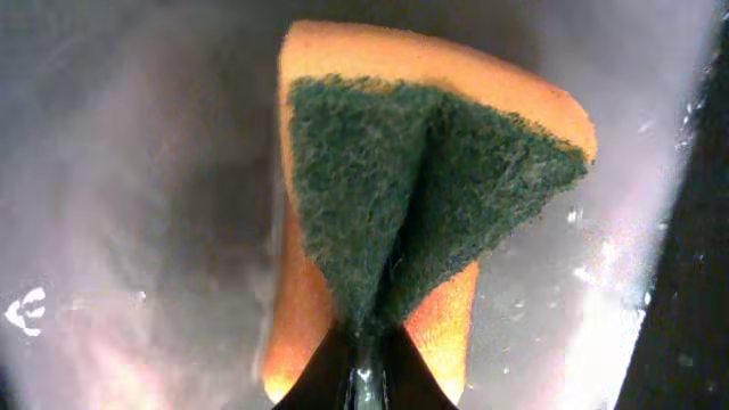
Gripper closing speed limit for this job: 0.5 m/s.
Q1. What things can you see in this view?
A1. An orange-and-green sponge, dark gripper tips, a shiny grey surface

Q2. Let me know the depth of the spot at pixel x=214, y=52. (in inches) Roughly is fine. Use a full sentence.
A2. The camera is separated from the spot at pixel x=214, y=52 by 3 inches.

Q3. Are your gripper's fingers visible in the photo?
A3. Yes, their dark tips show at the bottom edge.

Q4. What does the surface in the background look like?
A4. It is a shiny, greyish surface with bright reflections and a dark area along the right side.

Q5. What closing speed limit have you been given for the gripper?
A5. 0.5 m/s

